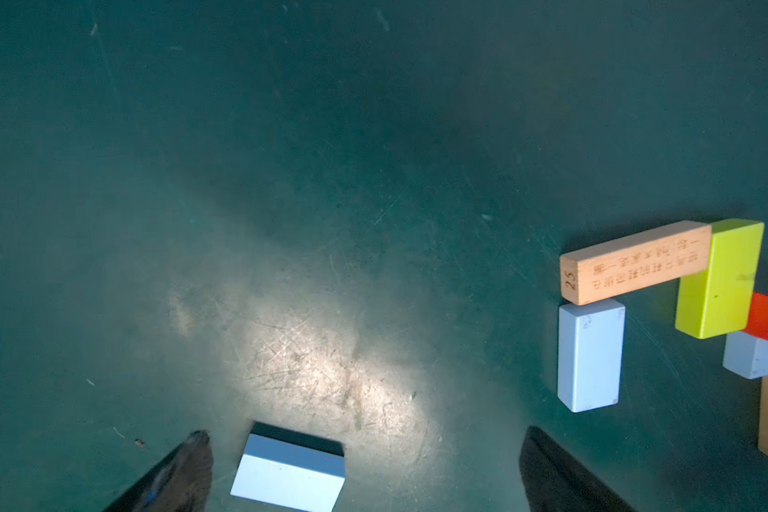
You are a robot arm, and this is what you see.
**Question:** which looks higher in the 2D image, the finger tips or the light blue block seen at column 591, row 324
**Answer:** the light blue block seen at column 591, row 324

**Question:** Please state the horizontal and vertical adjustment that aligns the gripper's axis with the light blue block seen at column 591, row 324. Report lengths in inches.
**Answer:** right: 4.8, down: 1.0

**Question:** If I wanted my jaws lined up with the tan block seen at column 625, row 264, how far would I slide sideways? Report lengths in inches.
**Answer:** right: 5.3

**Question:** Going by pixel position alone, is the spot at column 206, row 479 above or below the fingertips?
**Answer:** below

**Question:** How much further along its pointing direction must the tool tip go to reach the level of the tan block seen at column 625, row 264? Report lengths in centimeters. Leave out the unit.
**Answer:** 7.9

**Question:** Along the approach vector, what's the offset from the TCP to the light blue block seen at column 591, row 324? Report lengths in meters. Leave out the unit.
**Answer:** 0.071

